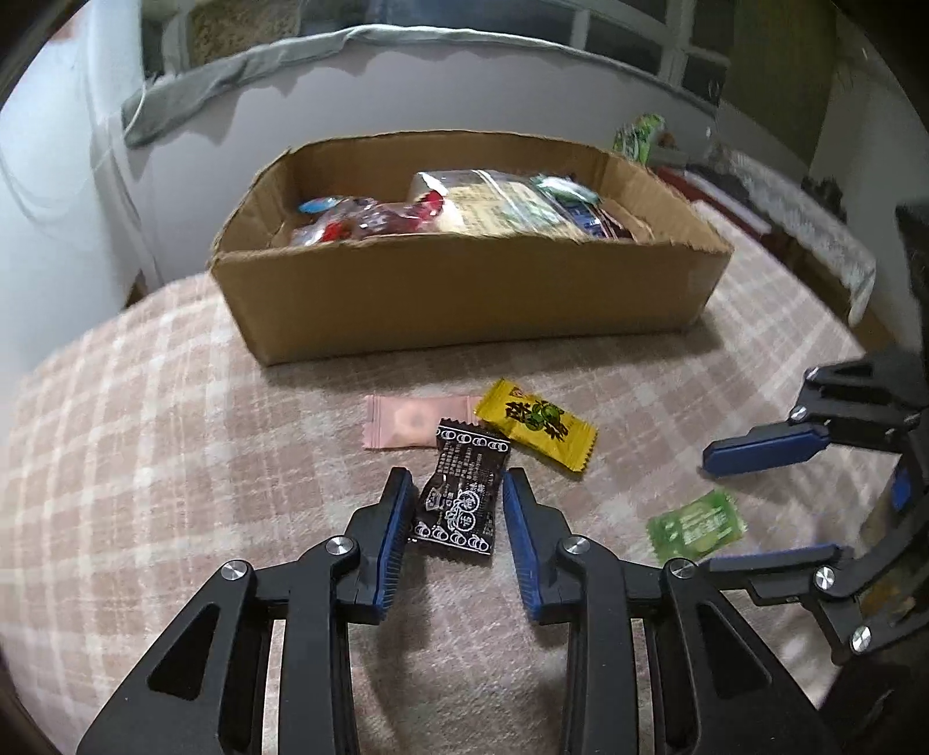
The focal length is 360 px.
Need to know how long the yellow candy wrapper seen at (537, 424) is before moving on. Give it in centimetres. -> 4.9 centimetres.
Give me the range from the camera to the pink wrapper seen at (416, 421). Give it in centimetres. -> Maybe 14.1 centimetres.
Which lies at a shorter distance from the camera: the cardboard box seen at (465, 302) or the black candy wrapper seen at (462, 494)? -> I'd say the black candy wrapper.
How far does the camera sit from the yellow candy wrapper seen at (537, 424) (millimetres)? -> Close to 134 millimetres.
